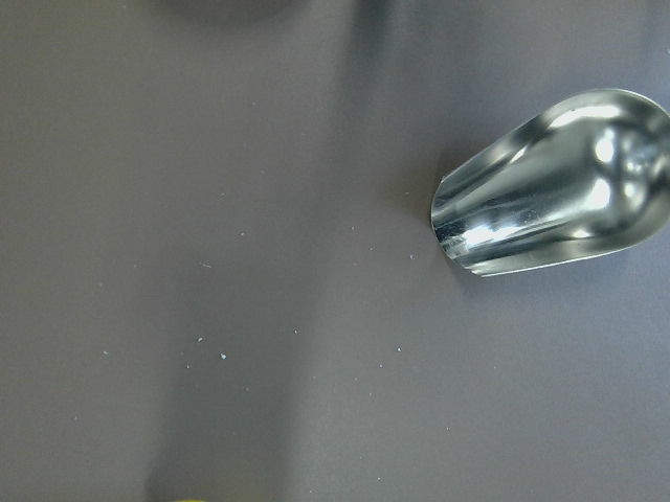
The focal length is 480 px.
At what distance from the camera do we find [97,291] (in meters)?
0.33

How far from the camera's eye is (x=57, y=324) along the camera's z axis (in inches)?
12.87

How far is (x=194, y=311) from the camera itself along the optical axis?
327mm

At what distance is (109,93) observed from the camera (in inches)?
12.95

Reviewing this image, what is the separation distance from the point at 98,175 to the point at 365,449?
258 millimetres

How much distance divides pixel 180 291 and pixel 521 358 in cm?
23.4

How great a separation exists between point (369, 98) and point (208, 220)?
136mm

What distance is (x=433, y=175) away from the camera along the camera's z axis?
0.33 m

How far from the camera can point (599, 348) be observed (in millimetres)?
324

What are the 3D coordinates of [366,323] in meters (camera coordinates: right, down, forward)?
(0.021, 0.050, 0.326)

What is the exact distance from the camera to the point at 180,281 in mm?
327

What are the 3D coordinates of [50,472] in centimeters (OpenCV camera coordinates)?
(-19.3, 15.1, 32.6)

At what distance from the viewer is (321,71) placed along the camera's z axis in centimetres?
32.9

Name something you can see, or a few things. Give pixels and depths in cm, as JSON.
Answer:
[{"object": "metal scoop", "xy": [556, 188], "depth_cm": 30.4}]

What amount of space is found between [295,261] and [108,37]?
0.657ft
